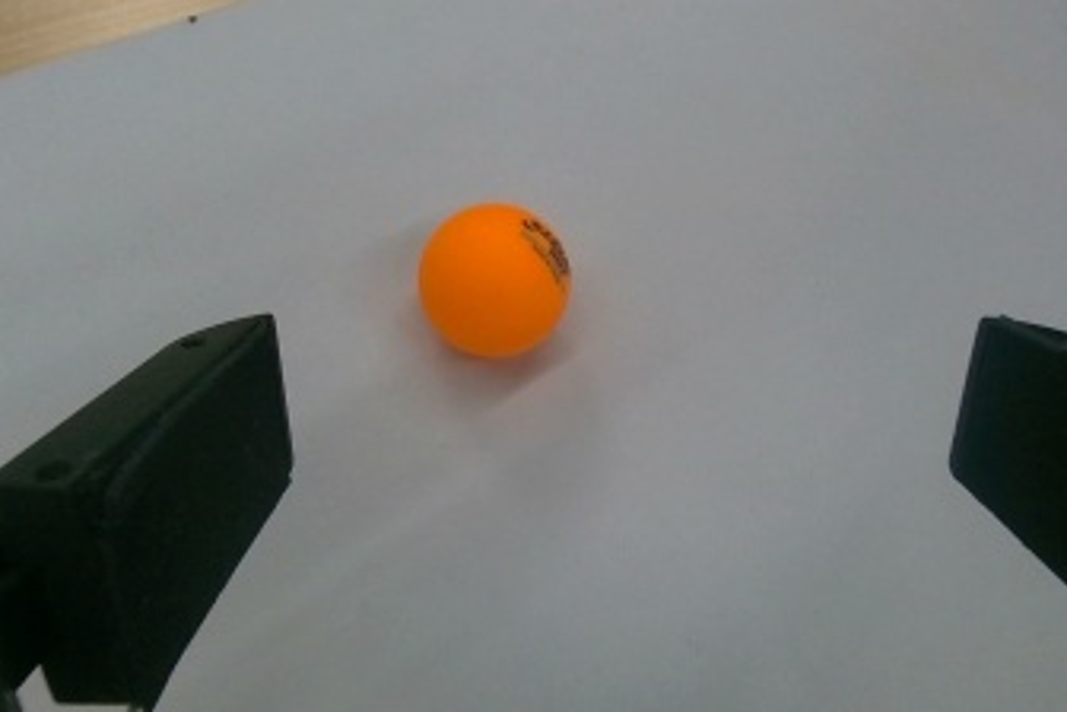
In this picture, how far from the camera is the orange ball?
6.6 inches
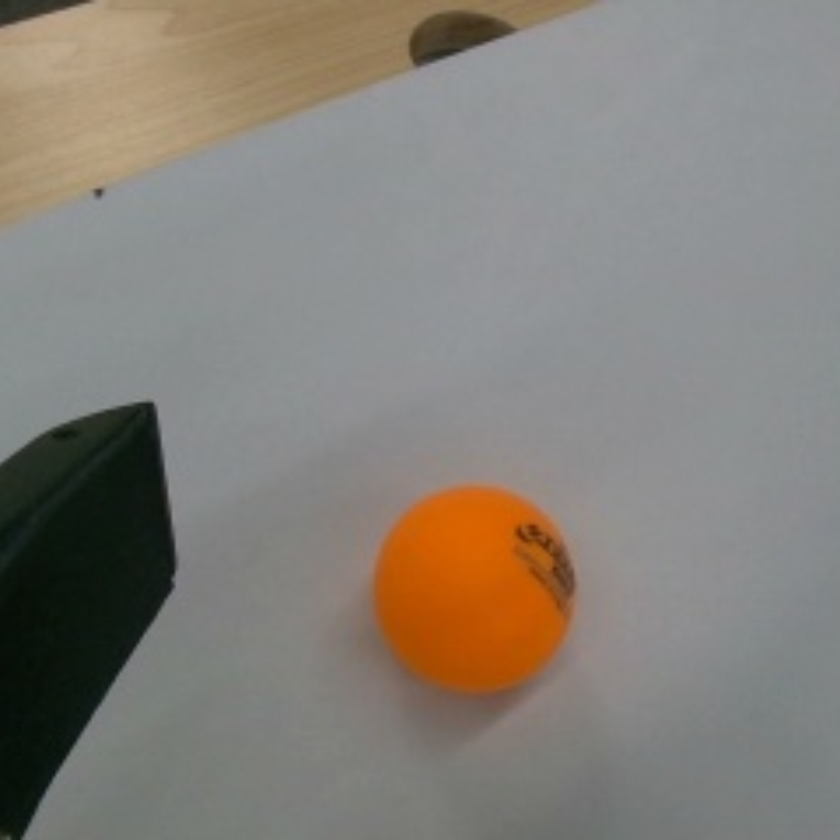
In this picture, how far from the camera is the orange ball?
5.4 inches
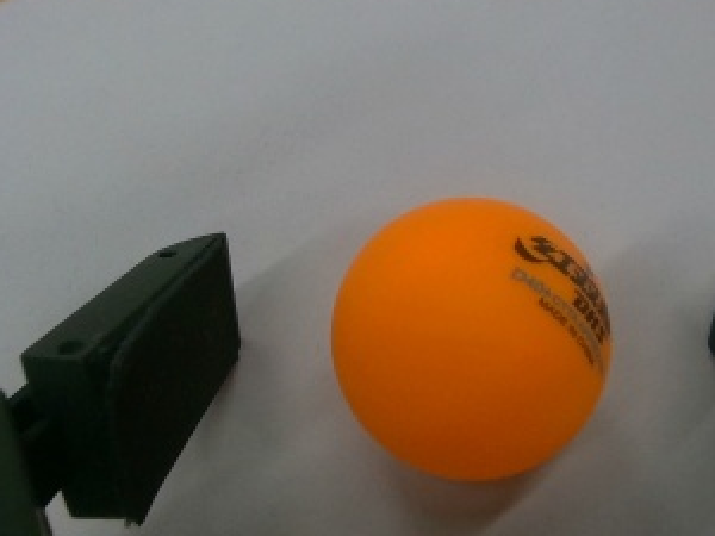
In this picture, how far from the camera is the orange ball?
2.4 inches
